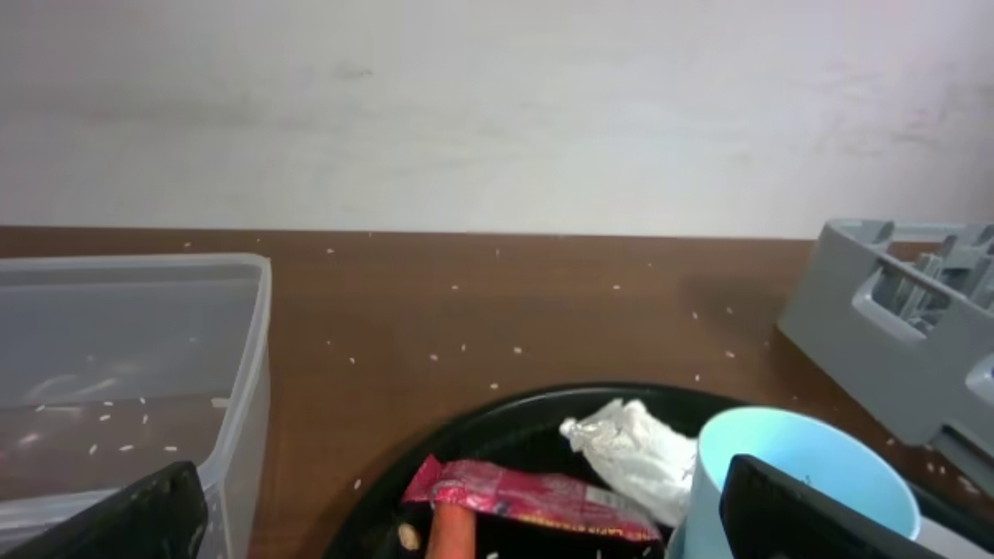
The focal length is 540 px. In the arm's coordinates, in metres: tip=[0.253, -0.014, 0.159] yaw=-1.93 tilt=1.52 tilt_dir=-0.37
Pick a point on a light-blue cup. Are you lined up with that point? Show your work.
Light-blue cup: pixel (780, 436)
Going straight down, the gripper lands: below the picture
Error right in the picture ≈ 0.146 m
Error up in the picture ≈ 0.109 m
Picture right, in the arm's axes = (cos(yaw), sin(yaw)) = (cos(-1.93), sin(-1.93)) = (-0.352, -0.936)
Picture up, in the arm's axes = (-sin(yaw), cos(yaw)) = (0.936, -0.352)
Move = error right × picture right + error up × picture up = 0.146 × (-0.352, -0.936) + 0.109 × (0.936, -0.352) = (0.051, -0.175) m
Goal = tip + move = (0.253, -0.014) + (0.051, -0.175) = (0.304, -0.189) m
Distance to move = √(0.051² + (-0.175)²) = 0.182 m
Lined up (within 0.02 m)? 0.182 ≥ 0.02, so no
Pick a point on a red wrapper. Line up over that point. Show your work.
Red wrapper: pixel (544, 500)
Going straight down, the gripper lands: below the picture
Error right in the picture ≈ 0.049 m
Error up in the picture ≈ 0.115 m
Picture right, in the arm's axes = (cos(yaw), sin(yaw)) = (cos(-1.93), sin(-1.93)) = (-0.352, -0.936)
Picture up, in the arm's axes = (-sin(yaw), cos(yaw)) = (0.936, -0.352)
Move = error right × picture right + error up × picture up = 0.049 × (-0.352, -0.936) + 0.115 × (0.936, -0.352) = (0.090, -0.086) m
Goal = tip + move = (0.253, -0.014) + (0.090, -0.086) = (0.343, -0.100) m
Distance to move = √(0.090² + (-0.086)²) = 0.124 m
Lined up to begin with (within 0.02 m)? 0.124 ≥ 0.02, so no
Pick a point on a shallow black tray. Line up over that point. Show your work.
Shallow black tray: pixel (508, 436)
Going straight down, the gripper lands: below the picture
Error right in the picture ≈ 0.038 m
Error up in the picture ≈ 0.186 m
Picture right, in the arm's axes = (cos(yaw), sin(yaw)) = (cos(-1.93), sin(-1.93)) = (-0.352, -0.936)
Picture up, in the arm's axes = (-sin(yaw), cos(yaw)) = (0.936, -0.352)
Move = error right × picture right + error up × picture up = 0.038 × (-0.352, -0.936) + 0.186 × (0.936, -0.352) = (0.161, -0.101) m
Goal = tip + move = (0.253, -0.014) + (0.161, -0.101) = (0.414, -0.115) m
Distance to move = √(0.161² + (-0.101)²) = 0.190 m
Lined up to begin with (within 0.02 m)? 0.190 ≥ 0.02, so no
